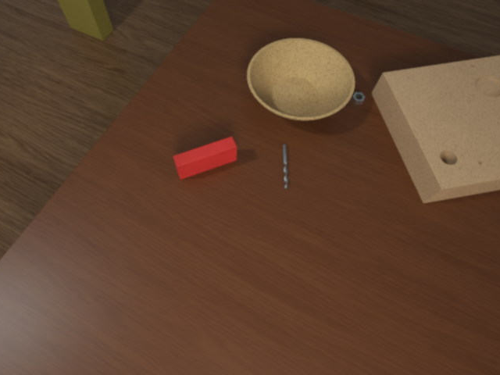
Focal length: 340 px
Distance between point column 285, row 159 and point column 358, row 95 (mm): 163
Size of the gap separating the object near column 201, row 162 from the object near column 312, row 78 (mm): 62
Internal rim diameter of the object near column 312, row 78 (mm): 143
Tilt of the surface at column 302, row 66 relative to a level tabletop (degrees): 45
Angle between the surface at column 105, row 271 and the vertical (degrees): 90
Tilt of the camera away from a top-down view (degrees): 26
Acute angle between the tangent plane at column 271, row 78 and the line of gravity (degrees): 46
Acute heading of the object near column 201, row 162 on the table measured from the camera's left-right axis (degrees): 23
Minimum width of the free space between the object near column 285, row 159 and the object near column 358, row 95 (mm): 131
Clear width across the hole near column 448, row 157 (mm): 21
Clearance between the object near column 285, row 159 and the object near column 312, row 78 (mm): 35
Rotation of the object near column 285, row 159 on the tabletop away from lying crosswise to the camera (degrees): 90
